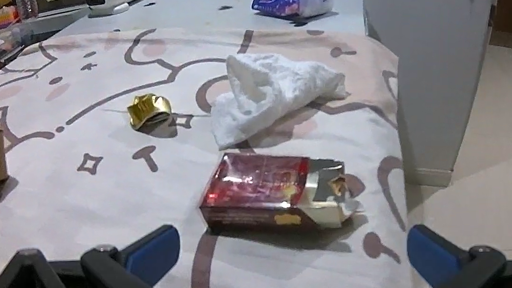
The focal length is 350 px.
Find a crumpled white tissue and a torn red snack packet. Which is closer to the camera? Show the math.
Crumpled white tissue: at (275, 92), depth: about 29.7 cm
Torn red snack packet: at (270, 191), depth: about 22.1 cm
Depths: 22.1 < 29.7
Answer: torn red snack packet
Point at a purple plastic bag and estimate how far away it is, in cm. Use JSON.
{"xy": [291, 0], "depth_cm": 57.0}
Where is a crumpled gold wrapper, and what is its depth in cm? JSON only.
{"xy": [148, 111], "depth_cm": 31.4}
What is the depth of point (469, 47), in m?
0.978
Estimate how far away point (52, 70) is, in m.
0.475
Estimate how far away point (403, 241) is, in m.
0.234
